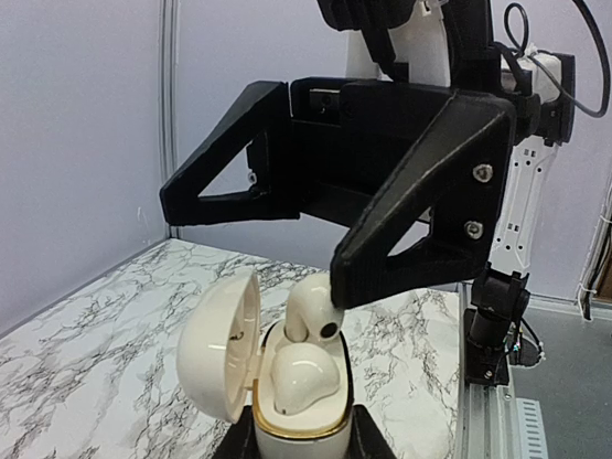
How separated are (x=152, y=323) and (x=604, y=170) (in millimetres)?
886

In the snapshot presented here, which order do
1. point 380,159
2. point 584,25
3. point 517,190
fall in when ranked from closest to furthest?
point 380,159 < point 517,190 < point 584,25

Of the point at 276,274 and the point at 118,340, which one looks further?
the point at 276,274

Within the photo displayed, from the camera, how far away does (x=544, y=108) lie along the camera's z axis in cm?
38.6

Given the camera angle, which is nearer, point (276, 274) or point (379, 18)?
point (379, 18)

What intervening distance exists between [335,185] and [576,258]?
0.724 metres

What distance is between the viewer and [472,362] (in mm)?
497

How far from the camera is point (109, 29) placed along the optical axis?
638 millimetres

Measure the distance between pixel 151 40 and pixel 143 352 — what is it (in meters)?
0.701

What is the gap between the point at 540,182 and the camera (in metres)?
0.427

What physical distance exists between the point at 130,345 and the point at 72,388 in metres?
0.123

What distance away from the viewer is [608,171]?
1.834ft

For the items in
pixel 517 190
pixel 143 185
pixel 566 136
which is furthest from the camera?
pixel 143 185

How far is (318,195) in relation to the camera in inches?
7.06

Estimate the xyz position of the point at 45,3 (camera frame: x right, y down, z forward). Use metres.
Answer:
(-0.474, -0.412, 0.477)

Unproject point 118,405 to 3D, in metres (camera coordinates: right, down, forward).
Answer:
(-0.241, 0.228, 0.403)

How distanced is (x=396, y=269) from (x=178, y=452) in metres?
0.385

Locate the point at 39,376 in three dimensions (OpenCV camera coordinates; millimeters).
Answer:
(-389, 216, 418)

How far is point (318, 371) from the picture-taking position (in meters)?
0.076

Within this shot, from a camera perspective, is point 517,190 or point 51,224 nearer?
point 517,190

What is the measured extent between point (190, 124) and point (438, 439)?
0.835 metres

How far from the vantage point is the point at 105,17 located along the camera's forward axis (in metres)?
0.616

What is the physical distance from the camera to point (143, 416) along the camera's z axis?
0.392m
